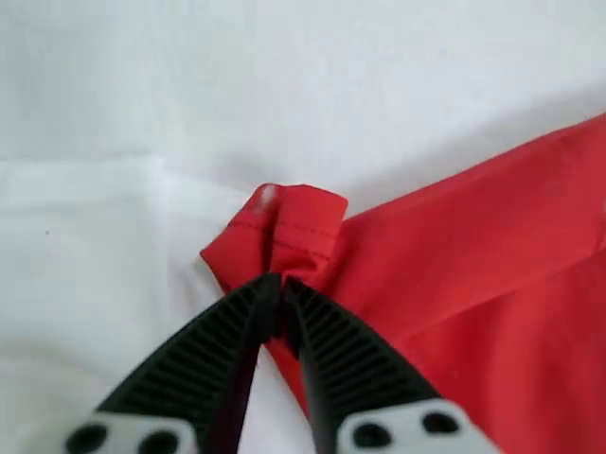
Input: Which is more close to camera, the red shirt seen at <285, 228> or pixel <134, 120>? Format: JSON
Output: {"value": "red shirt seen at <285, 228>"}
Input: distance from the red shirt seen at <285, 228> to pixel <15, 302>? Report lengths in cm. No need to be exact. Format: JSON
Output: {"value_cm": 10}
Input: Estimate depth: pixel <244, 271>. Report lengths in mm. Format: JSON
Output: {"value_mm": 151}
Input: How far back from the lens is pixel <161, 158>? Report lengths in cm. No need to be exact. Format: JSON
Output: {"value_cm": 17}
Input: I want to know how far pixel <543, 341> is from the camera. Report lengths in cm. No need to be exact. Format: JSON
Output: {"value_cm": 16}
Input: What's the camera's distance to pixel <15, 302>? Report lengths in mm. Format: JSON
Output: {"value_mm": 157}
